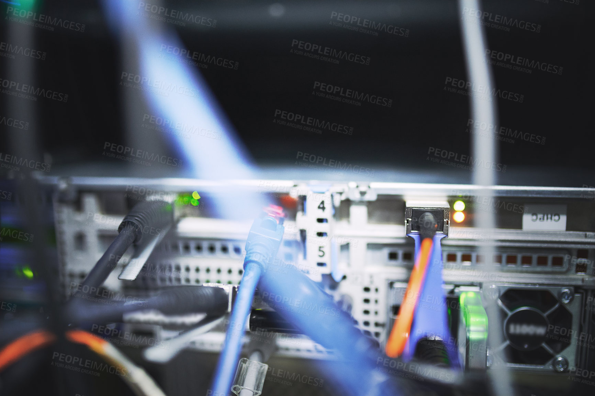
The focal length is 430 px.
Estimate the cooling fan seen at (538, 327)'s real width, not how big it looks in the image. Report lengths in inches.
About 1.6 inches.
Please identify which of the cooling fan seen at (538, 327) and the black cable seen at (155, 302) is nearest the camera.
The black cable is the nearer one.
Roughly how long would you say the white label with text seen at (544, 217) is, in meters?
It's 0.020 meters long.
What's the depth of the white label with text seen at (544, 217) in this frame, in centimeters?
It's 19.7 centimeters away.
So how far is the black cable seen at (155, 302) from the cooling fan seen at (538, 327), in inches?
Somewhere around 6.9 inches.
